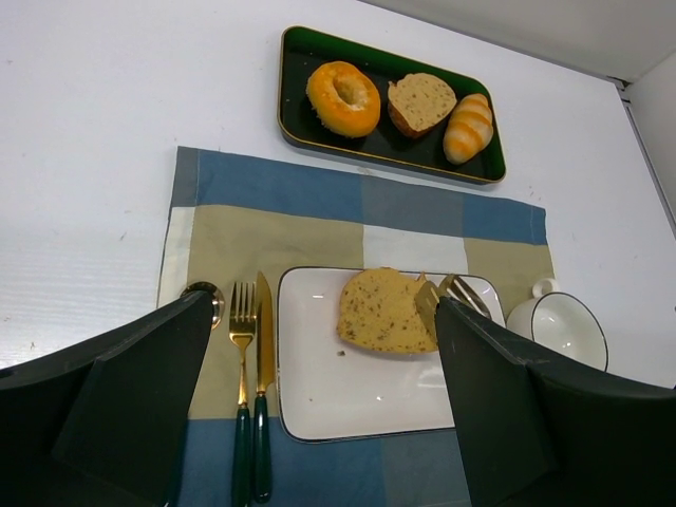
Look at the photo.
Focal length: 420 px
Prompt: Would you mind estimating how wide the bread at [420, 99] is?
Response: The bread at [420, 99] has a width of 7.6 cm.

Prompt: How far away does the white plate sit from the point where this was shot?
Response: Measured from the camera, the white plate is 38.5 cm away.

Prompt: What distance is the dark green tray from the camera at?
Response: The dark green tray sits 53.8 cm from the camera.

